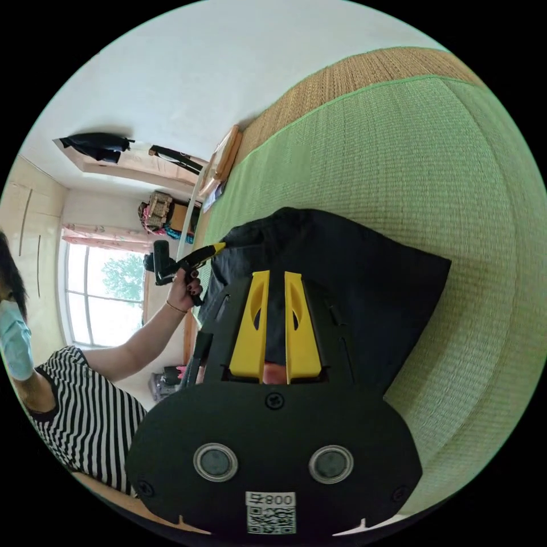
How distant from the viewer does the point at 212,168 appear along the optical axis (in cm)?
86.6

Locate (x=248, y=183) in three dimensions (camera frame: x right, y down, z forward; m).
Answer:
(-0.118, -0.362, 0.550)

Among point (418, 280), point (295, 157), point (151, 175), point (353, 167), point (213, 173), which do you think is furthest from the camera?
point (151, 175)

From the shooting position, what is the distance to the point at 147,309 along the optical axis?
9.667 feet

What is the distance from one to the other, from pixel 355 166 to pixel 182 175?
7.675 ft

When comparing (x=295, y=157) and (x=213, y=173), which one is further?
(x=213, y=173)

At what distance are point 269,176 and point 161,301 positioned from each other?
3.784m

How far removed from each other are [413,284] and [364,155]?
0.234 m

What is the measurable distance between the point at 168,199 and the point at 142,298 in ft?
7.797

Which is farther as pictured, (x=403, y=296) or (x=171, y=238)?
(x=171, y=238)

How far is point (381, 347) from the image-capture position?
166 millimetres

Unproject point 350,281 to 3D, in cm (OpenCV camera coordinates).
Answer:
(9.9, 0.5, 20.9)

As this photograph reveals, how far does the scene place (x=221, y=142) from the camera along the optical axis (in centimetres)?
83.3

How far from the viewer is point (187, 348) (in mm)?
3526

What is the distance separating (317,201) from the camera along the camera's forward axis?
289 millimetres

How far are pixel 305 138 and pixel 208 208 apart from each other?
2.815ft

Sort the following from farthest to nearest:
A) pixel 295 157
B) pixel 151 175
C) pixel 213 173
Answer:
pixel 151 175 > pixel 213 173 > pixel 295 157

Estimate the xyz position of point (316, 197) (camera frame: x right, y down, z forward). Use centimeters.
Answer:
(7.5, -16.0, 29.2)

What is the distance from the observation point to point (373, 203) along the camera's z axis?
8.01 inches

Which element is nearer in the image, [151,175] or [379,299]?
[379,299]

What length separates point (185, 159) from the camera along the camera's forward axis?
108.0 centimetres

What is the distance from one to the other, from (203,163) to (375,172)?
1608 mm

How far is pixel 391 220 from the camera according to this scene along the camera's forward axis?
0.182m
